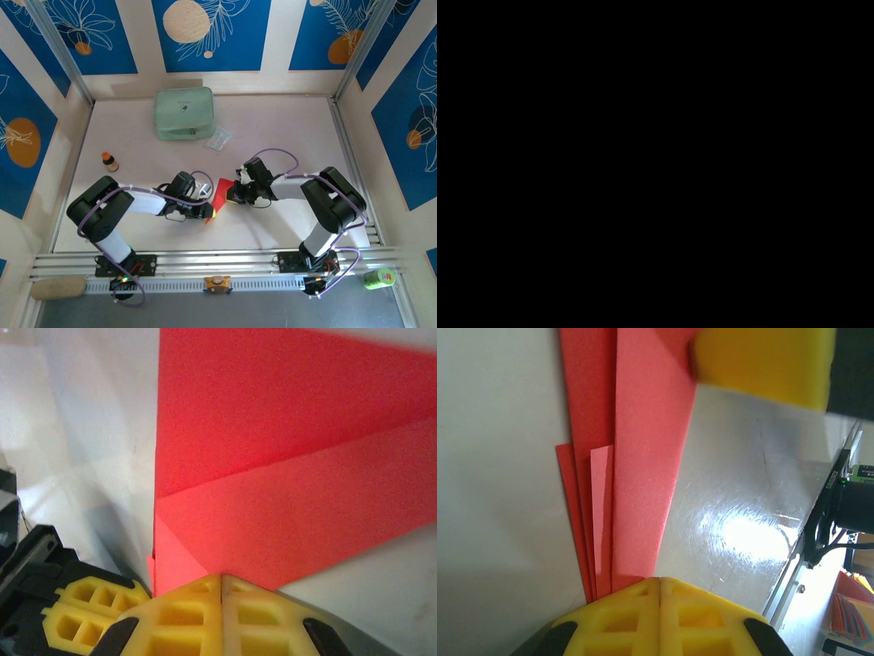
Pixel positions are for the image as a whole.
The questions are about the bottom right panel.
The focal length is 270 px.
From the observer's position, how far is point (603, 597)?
7.8 cm

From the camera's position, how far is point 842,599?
619 millimetres

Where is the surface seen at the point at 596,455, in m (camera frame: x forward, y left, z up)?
(0.067, 0.015, 0.009)

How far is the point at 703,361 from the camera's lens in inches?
3.18

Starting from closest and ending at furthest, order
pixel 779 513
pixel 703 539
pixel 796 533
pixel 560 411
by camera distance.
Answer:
pixel 560 411 → pixel 703 539 → pixel 779 513 → pixel 796 533

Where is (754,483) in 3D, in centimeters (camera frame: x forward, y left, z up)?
(15.4, -5.6, 0.4)

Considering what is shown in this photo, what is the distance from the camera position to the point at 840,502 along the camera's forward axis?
32.8cm

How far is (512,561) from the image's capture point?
0.06 meters

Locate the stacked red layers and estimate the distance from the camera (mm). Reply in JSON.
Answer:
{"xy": [642, 464], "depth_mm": 80}

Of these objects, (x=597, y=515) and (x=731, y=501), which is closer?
(x=597, y=515)

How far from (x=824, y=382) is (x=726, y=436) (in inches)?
2.18

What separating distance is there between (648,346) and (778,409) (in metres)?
0.12

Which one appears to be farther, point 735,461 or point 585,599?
point 735,461

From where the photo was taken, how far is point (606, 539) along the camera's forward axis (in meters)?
0.07

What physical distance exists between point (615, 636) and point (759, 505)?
0.431ft

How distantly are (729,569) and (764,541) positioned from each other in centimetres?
5.3

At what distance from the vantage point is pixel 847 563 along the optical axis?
0.72 m

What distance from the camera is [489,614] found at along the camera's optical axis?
5.6cm
